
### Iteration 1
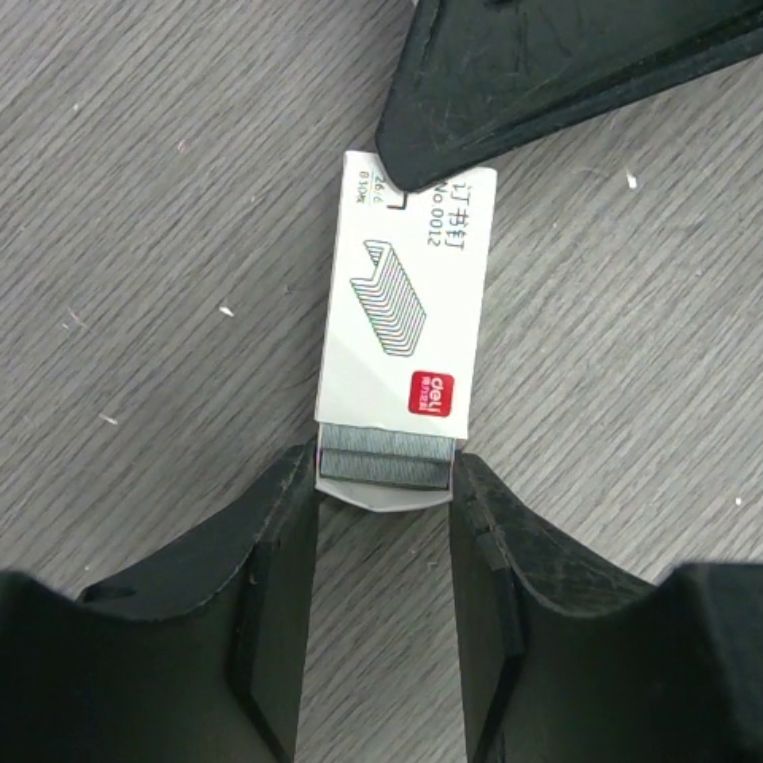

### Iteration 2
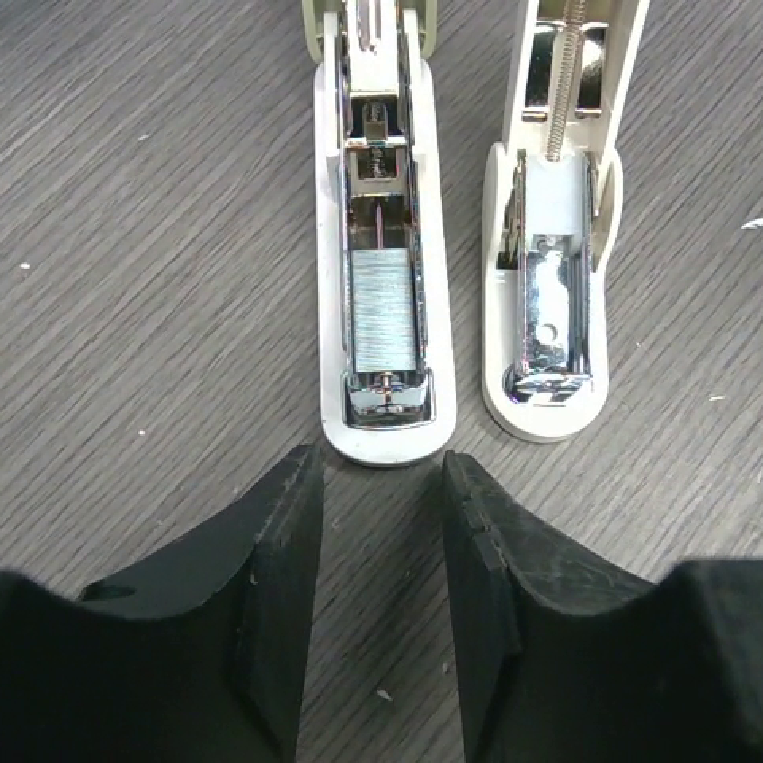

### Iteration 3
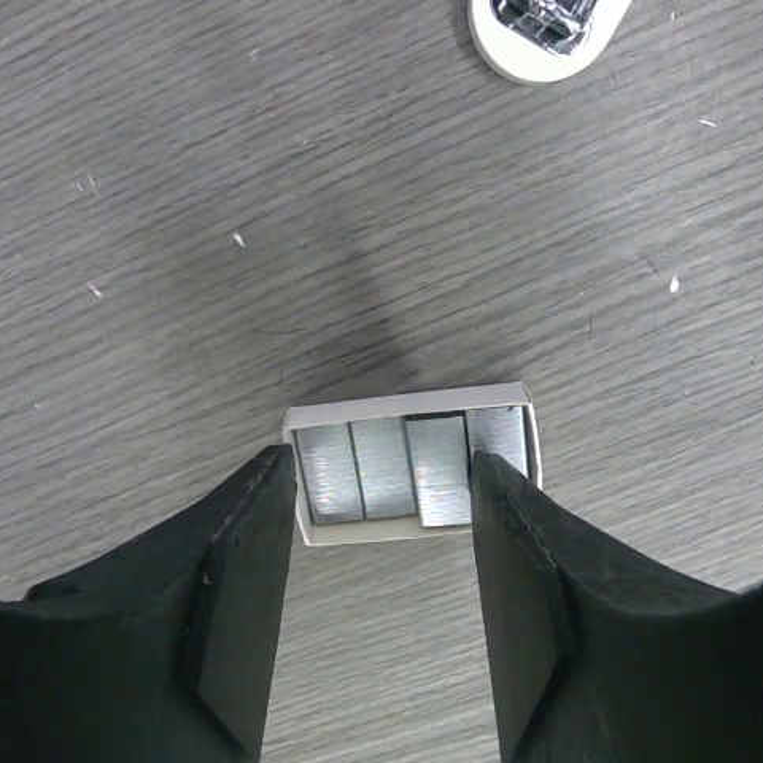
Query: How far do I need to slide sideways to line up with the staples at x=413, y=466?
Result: Looks like 0.8 cm to the right.
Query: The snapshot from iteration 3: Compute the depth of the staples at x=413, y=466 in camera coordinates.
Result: About 15.1 cm.
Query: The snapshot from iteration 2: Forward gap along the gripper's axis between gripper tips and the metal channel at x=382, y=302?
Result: The metal channel at x=382, y=302: 2.0 cm.
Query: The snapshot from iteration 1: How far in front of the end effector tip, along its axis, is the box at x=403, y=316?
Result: I'd say 1.5 cm.
